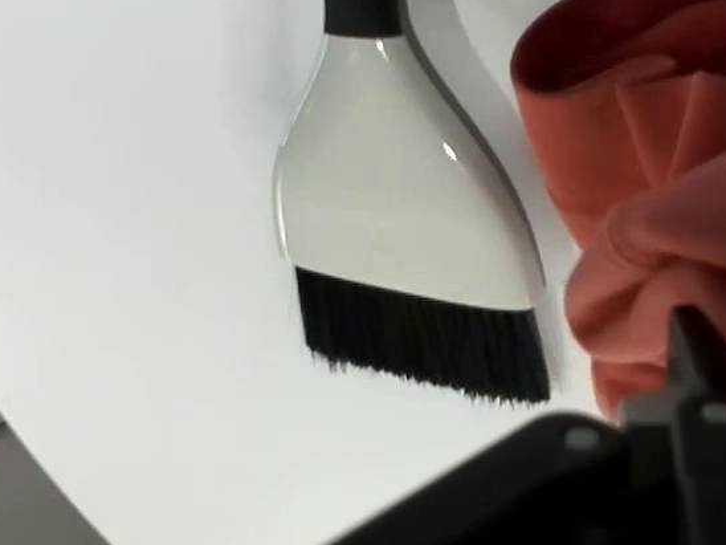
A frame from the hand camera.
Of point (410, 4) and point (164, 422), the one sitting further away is point (164, 422).
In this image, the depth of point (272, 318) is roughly 577 millimetres.
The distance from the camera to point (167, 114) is 544 millimetres.
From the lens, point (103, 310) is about 666 millimetres away.
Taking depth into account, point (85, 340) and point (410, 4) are 377 millimetres apart.
